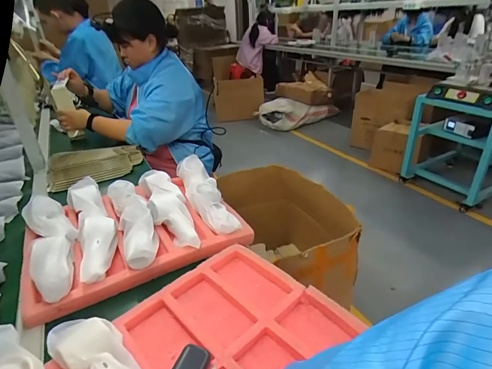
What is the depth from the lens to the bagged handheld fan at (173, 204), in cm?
71.3
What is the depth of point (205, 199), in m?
0.738
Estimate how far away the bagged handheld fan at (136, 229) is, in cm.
67.5
